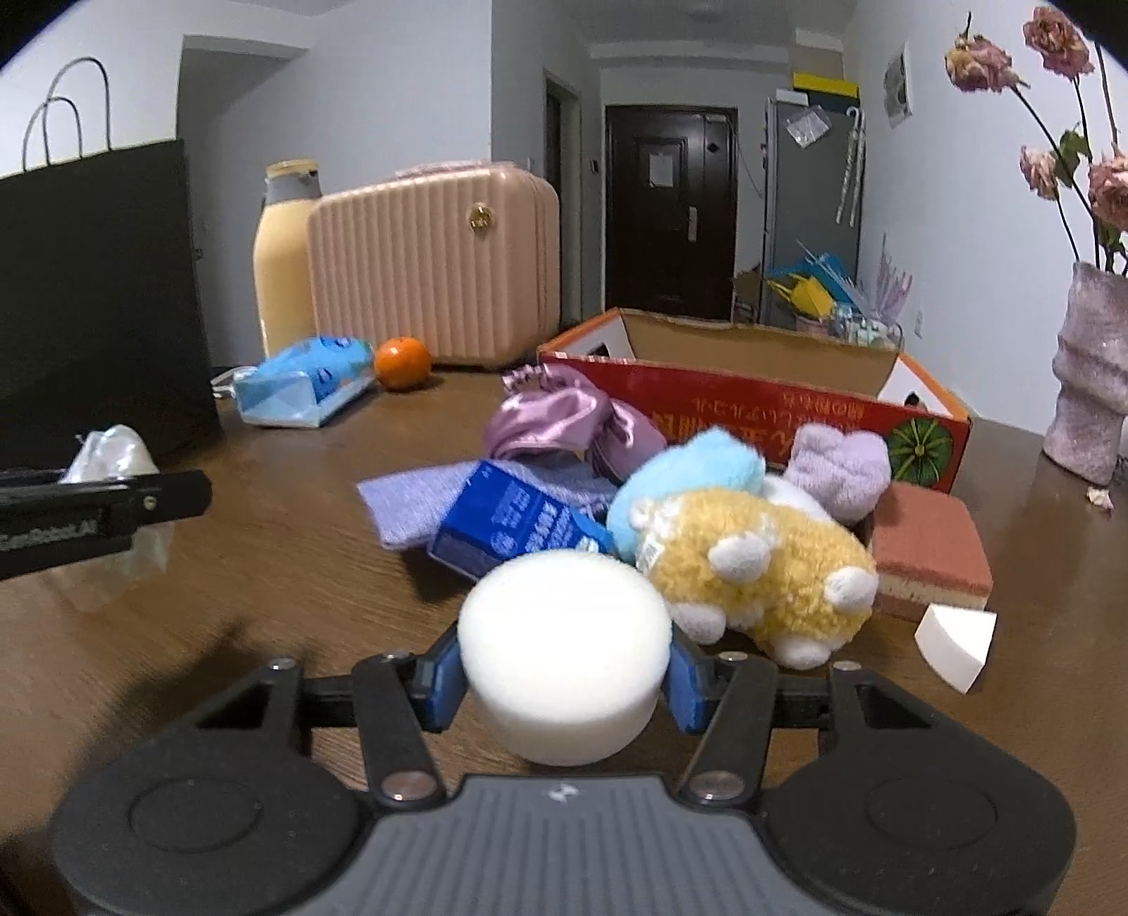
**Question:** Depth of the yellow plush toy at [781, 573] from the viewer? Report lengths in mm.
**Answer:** It's roughly 179 mm from the lens.

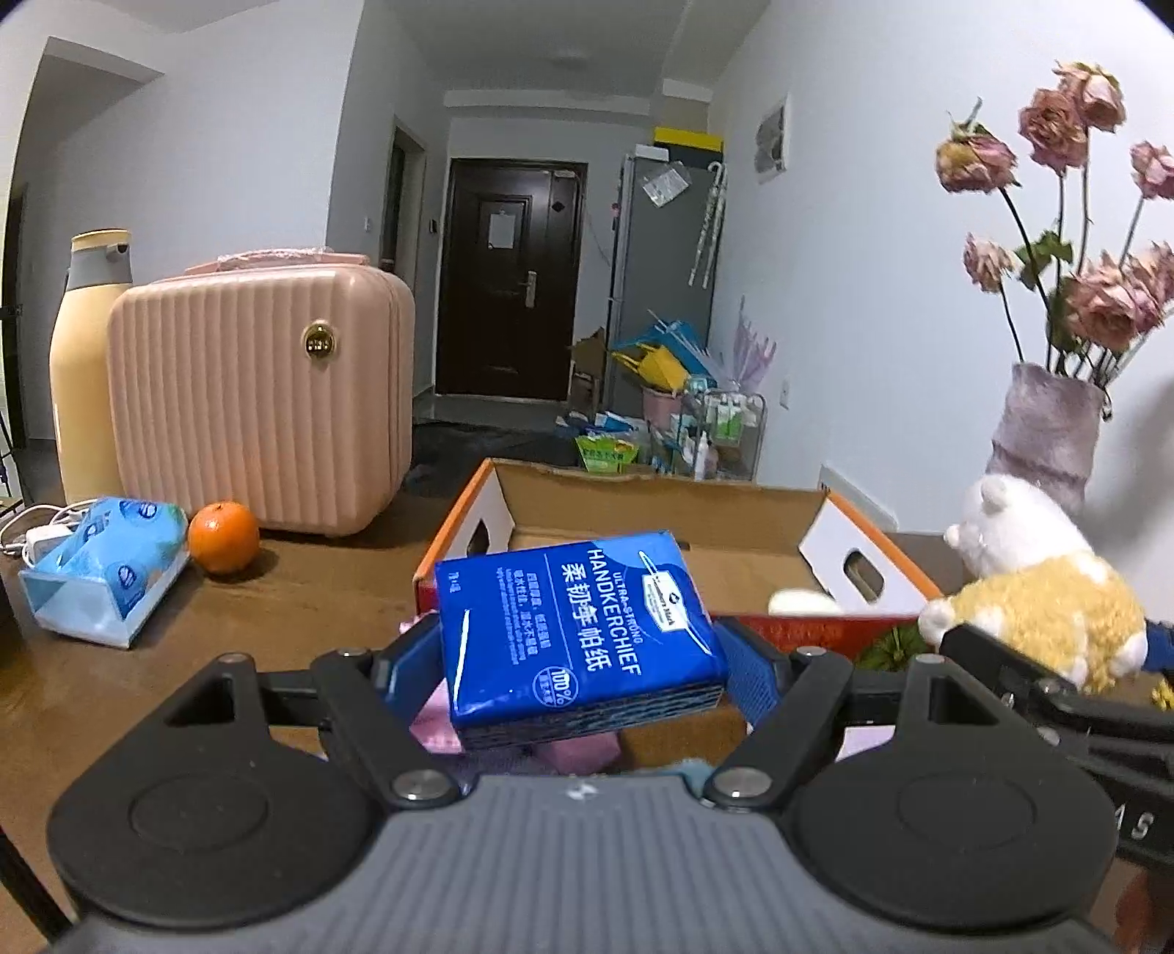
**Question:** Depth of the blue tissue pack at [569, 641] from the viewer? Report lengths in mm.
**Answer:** It's roughly 134 mm from the lens.

